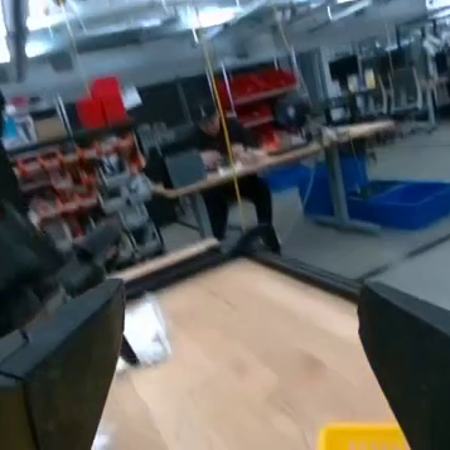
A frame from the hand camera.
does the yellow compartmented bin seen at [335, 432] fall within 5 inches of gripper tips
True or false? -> False
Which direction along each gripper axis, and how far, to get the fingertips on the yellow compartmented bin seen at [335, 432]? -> 3.5 inches right, then 7.4 inches down, then 4.9 inches forward
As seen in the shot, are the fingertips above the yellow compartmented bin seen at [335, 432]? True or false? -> True
